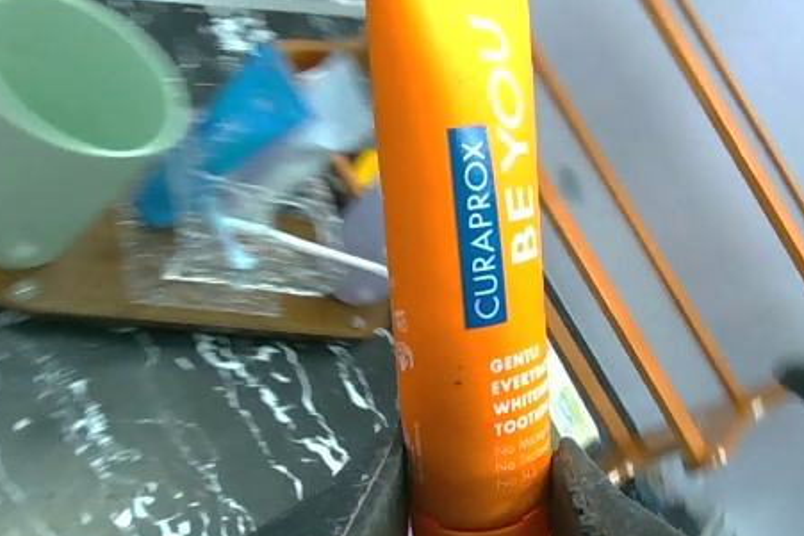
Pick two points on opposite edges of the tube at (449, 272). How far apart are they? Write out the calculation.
Real size ≈ 2.6 cm
Edges: (392, 277), (541, 266)
Size in pixels = √((541 - 392)² + (277 - 266)²) = 149 px
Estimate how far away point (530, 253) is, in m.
0.120
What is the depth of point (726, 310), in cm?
78.8
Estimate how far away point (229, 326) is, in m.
0.457
